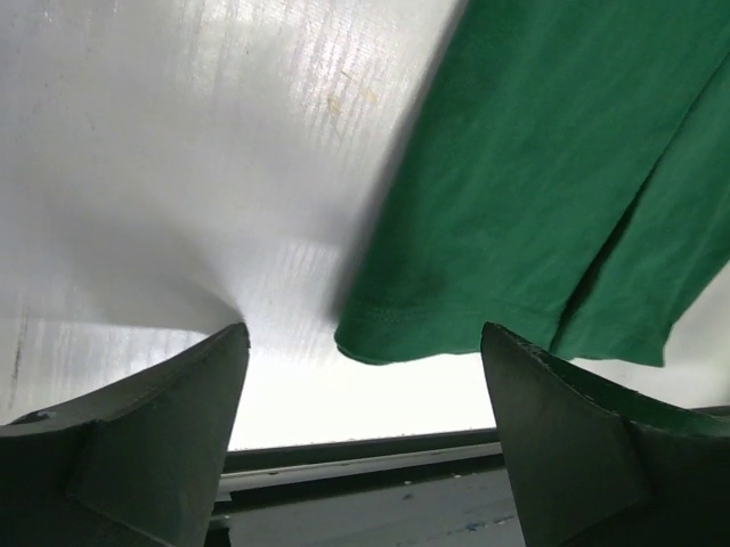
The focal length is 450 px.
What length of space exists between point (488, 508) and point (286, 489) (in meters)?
0.167

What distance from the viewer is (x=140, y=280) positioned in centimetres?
12.3

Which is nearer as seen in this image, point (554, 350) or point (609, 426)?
point (609, 426)

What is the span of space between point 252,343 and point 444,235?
0.246 feet

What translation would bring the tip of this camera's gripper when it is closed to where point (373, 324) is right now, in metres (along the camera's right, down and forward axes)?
(0.004, -0.002, 0.014)

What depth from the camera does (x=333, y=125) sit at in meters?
0.122

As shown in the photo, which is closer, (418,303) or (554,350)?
(418,303)

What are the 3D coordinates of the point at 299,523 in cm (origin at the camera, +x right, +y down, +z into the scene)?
(-3.2, 11.6, 21.7)

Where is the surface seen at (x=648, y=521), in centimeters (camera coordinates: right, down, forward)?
(4.1, 3.5, 6.6)

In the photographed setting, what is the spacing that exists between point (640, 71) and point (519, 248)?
75 millimetres

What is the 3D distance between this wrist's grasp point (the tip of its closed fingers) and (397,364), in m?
0.045

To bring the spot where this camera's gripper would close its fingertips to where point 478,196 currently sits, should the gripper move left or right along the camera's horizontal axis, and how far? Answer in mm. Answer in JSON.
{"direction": "right", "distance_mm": 40}

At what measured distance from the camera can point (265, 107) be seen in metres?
0.112

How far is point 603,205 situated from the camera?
19.3 centimetres

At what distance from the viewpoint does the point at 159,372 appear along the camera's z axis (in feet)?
0.332

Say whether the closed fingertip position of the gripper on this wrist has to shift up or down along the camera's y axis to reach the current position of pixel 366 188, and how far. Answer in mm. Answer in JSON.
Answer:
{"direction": "up", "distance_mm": 45}

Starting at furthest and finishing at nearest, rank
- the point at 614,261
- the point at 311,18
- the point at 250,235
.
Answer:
the point at 614,261
the point at 250,235
the point at 311,18

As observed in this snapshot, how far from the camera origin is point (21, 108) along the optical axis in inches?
3.63

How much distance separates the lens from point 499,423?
13.2 centimetres

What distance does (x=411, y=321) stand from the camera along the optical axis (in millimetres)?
170

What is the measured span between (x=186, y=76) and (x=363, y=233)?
0.067m

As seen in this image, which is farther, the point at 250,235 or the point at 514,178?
the point at 514,178

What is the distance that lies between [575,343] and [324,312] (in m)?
0.151

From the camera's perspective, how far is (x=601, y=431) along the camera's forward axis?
2.92 inches

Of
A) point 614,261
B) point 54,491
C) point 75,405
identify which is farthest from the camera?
point 614,261

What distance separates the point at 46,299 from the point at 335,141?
0.085 meters

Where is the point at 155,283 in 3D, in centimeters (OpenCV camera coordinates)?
(-5.8, 0.1, 12.5)
